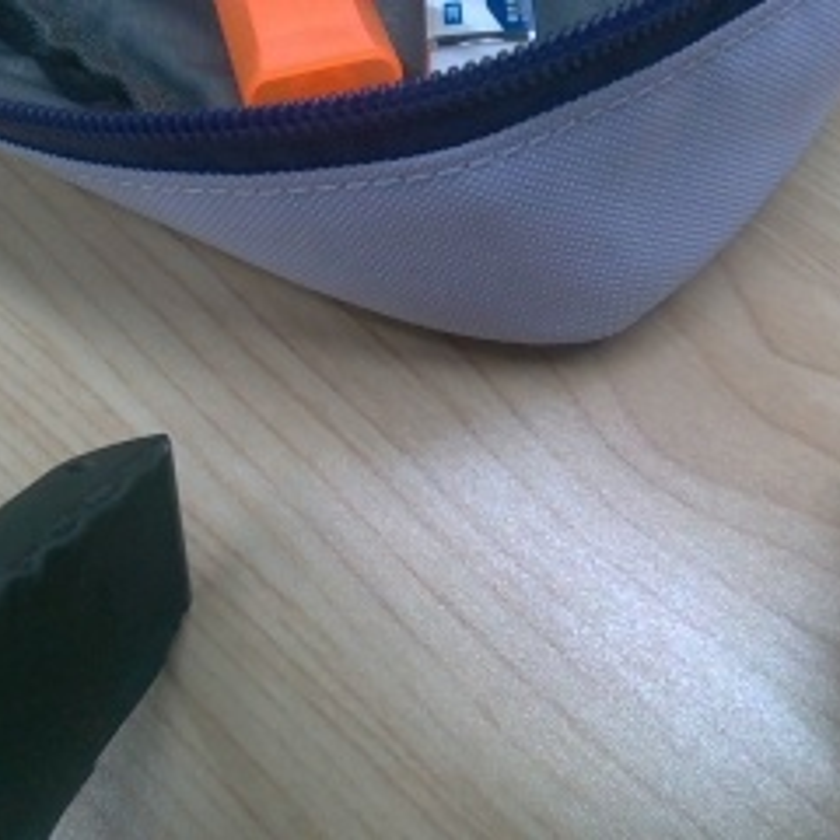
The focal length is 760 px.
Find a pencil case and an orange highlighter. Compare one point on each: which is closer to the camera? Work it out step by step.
Pencil case: pixel (498, 197), depth ≈ 8.6 cm
Orange highlighter: pixel (309, 43), depth ≈ 10.7 cm
Comparison: 8.6 < 10.7
Answer: pencil case
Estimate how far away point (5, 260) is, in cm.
12.1
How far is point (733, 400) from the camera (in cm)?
10.9
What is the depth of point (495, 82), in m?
0.078
